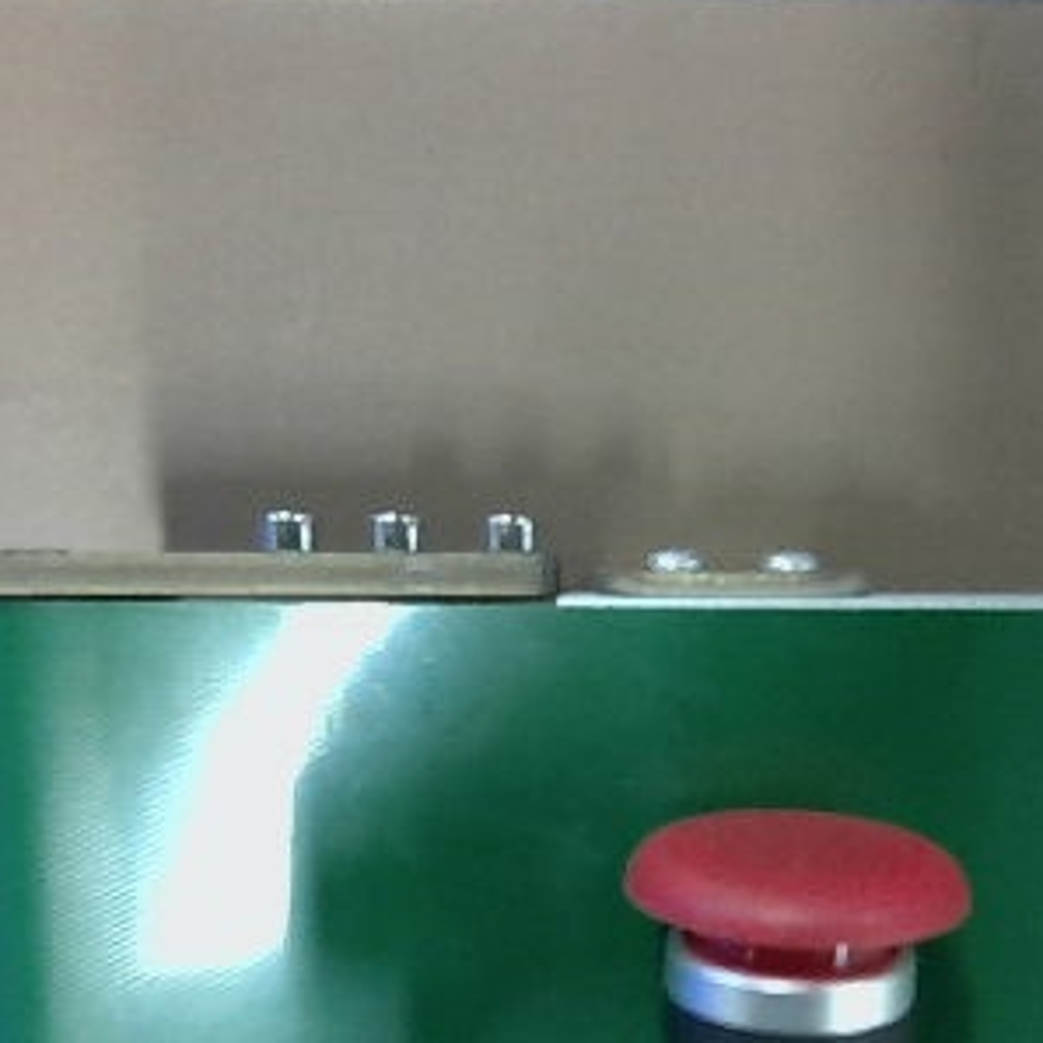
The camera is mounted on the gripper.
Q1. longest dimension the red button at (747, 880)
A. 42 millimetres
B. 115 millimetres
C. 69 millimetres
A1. A

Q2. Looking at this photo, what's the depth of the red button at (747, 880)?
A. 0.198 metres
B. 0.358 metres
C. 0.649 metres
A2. A

